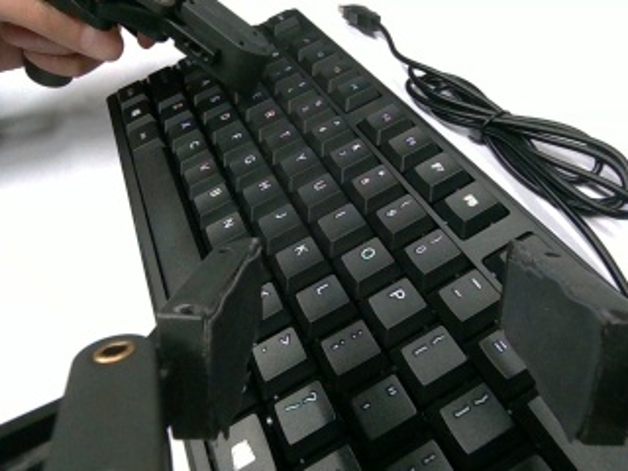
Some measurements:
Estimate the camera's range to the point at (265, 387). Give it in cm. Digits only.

12

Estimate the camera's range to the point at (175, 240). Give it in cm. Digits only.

17

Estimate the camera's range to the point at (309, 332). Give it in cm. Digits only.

13

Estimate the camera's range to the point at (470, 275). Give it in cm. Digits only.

12

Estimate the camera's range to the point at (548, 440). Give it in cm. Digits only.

10

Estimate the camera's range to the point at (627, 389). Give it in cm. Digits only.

6

